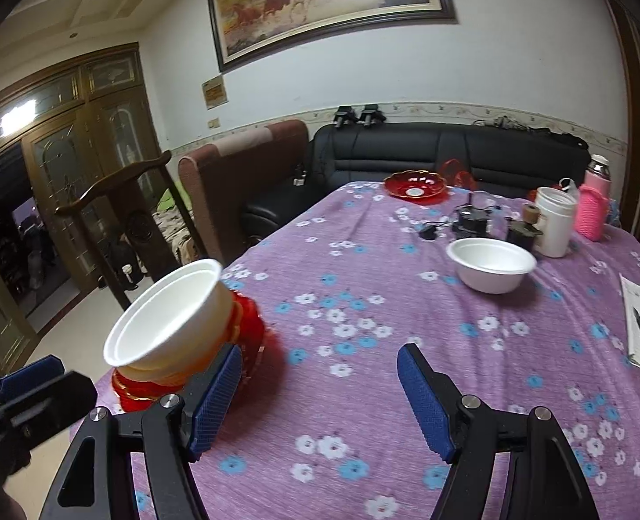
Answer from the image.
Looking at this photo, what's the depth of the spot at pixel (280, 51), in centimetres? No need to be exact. 158 cm
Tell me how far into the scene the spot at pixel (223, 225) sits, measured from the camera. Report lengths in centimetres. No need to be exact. 142 cm
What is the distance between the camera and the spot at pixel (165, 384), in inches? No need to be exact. 7 in
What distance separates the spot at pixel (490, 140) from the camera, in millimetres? 1146 mm
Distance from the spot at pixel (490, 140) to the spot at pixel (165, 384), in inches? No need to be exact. 64 in
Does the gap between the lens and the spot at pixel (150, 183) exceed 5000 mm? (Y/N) N
